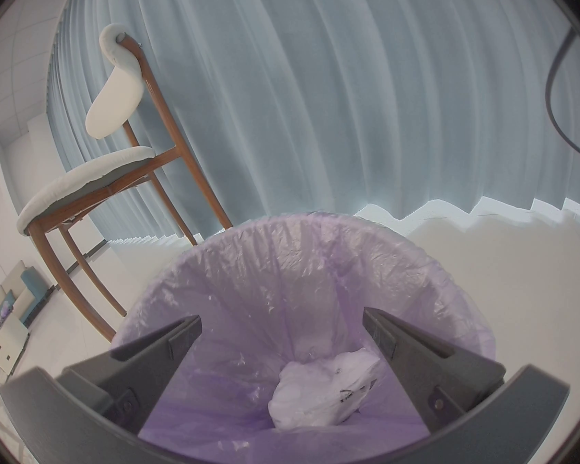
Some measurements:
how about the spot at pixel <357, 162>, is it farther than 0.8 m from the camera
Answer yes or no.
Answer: no
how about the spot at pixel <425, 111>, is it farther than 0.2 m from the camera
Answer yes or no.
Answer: yes
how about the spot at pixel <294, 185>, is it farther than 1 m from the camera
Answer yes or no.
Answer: no
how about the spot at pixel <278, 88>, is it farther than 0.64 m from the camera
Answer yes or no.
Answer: no
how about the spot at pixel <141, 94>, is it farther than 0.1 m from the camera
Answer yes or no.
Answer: yes
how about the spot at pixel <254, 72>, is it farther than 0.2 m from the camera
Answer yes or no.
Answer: yes
